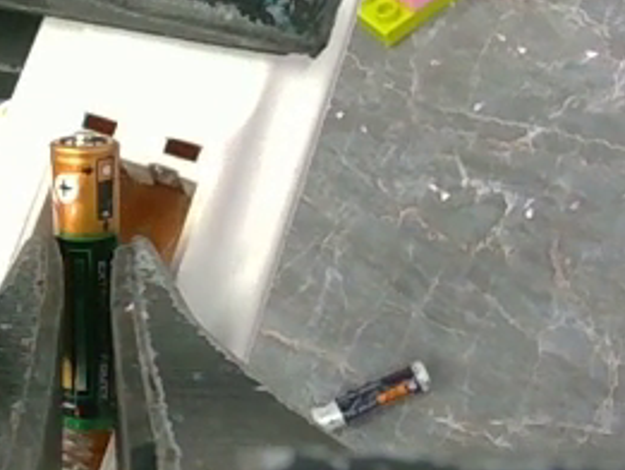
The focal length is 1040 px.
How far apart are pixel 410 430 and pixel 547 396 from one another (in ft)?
0.15

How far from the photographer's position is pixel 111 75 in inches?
6.24

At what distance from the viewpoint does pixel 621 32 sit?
1.430 ft

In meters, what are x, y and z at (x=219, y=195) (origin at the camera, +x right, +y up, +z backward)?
(-0.014, 0.006, -0.155)

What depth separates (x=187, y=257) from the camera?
15.2cm

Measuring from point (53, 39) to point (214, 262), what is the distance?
4.4 cm

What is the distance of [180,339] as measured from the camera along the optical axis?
105 millimetres

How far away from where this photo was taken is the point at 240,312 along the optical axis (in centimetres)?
15.6

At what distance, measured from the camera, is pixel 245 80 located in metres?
0.16

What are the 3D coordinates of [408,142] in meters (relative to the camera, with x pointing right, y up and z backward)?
(0.036, 0.038, -0.431)

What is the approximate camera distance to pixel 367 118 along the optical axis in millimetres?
441

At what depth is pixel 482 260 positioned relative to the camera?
0.40 m

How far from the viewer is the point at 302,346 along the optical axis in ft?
1.29

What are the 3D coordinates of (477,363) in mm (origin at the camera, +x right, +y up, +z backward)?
(54, -43, -379)
